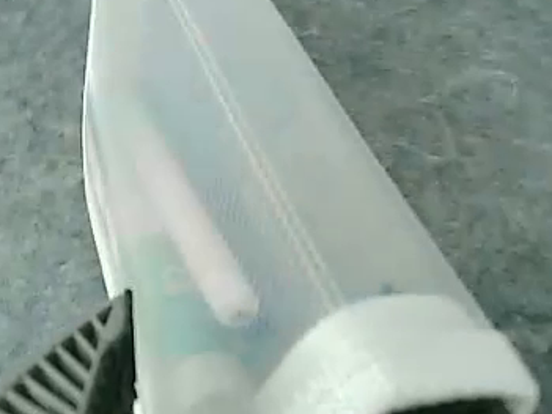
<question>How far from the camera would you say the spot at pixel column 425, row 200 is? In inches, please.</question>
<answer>11.1 inches.</answer>
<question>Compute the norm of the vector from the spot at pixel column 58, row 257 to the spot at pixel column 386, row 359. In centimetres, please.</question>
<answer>20.0 centimetres.</answer>
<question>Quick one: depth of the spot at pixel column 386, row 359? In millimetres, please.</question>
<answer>103 millimetres.</answer>
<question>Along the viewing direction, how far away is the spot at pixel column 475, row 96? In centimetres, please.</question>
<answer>29.4 centimetres.</answer>
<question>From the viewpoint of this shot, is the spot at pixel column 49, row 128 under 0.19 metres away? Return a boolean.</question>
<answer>False</answer>
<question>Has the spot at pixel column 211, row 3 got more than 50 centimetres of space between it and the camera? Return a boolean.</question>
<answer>False</answer>
